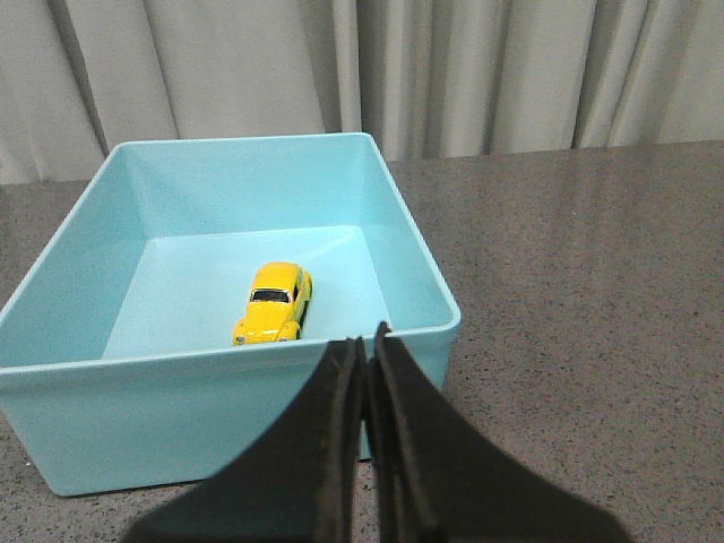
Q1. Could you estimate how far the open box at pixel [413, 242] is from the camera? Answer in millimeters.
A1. around 366 millimeters

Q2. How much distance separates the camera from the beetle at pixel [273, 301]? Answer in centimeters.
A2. around 41 centimeters

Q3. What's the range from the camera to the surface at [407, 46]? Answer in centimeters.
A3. around 70 centimeters

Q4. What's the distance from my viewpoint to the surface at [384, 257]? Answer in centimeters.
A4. around 46 centimeters

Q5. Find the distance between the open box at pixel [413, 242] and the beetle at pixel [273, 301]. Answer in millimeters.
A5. around 119 millimeters

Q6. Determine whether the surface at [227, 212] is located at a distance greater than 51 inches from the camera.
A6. no

